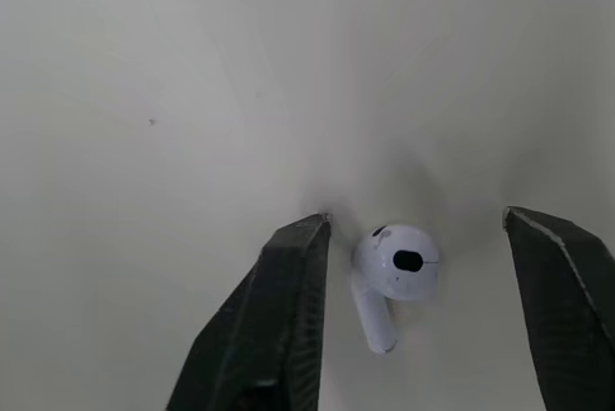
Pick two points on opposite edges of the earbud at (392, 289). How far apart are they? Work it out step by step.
True size ≈ 1.8 cm
Endpoints: (350, 285), (434, 293)
Size in pixels = √((434 − 350)² + (293 − 285)²) = 84 px
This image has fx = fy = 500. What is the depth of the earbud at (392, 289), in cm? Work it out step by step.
Distance from the camera = focal length × true size ÷ size in pixels = 500 × 1.8 ÷ 84 = 10.7 cm
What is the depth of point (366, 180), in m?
0.103
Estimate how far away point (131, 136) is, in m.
0.097
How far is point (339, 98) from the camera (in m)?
0.097
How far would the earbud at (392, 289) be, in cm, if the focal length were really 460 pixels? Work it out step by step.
Distance from the camera = focal length × true size ÷ size in pixels = 460 × 1.8 ÷ 84 = 9.9 cm
